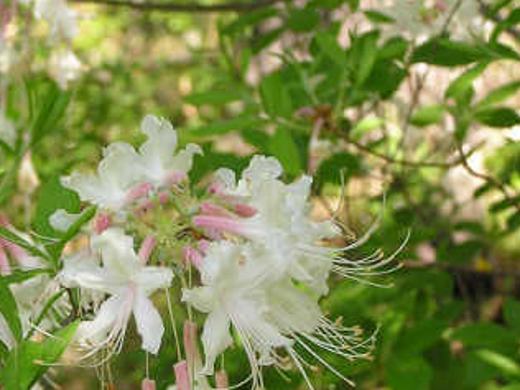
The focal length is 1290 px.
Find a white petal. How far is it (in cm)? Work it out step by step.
Pixel: (214, 338)
Opposite edges: (208, 372), (219, 308)
Size in the image = sqrt((219 - 208)^2 + (372 - 308)^2) = 65 px
Actual size ≈ 2.0 cm
Depth = focal length * actual size / size in the image = 1290 * 2.0 / 65 = 39.7 cm
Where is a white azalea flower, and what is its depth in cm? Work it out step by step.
Pixel: (234, 305)
Opposite edges: (218, 242), (255, 374)
Size in the image = sqrt((255 - 218)^2 + (374 - 242)^2) = 137 px
Actual size ≈ 4.1 cm
Depth = focal length * actual size / size in the image = 1290 * 4.1 / 137 = 38.6 cm
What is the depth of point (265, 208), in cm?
39.5
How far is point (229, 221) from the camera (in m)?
0.401
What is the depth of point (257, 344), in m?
0.396
